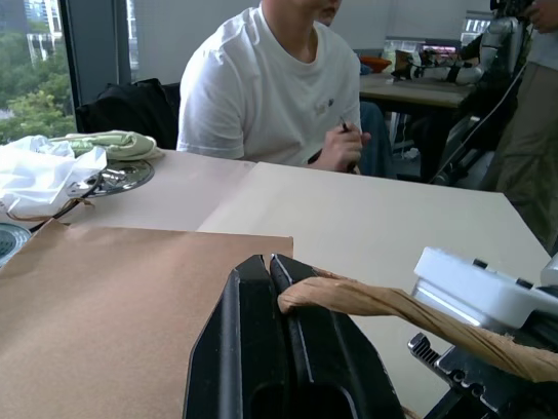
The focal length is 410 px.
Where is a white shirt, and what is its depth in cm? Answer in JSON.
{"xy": [268, 82], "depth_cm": 80.5}
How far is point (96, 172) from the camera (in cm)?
52.3
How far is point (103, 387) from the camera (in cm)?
13.7
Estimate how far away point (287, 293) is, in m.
0.070
